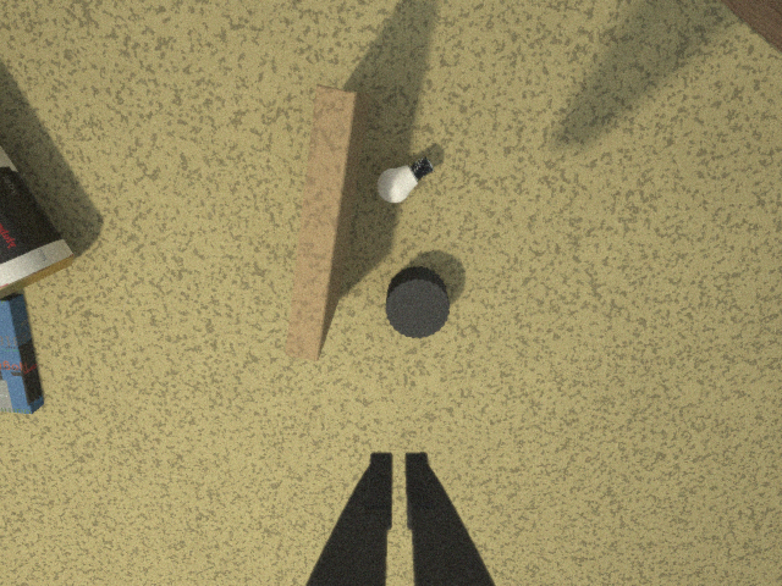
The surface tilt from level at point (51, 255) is 84°.
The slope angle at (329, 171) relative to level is 0°.
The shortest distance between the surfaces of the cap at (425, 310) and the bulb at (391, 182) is 4.3 centimetres.
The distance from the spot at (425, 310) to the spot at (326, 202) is 10.6 centimetres.
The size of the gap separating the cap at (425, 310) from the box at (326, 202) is 3.0 centimetres.
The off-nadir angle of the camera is 21°.
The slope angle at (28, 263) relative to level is 60°.
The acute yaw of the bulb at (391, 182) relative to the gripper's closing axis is 30°.
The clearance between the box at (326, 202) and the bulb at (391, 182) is 1.2 centimetres.
